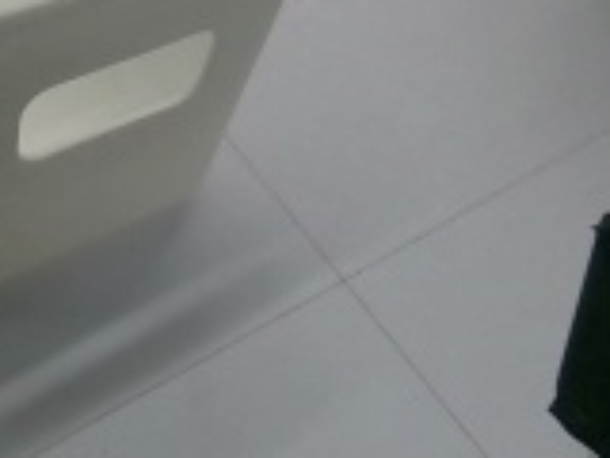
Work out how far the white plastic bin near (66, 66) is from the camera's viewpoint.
13.1 centimetres.
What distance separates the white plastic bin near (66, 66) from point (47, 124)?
9.1 centimetres.
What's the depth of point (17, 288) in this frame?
19.1 centimetres.
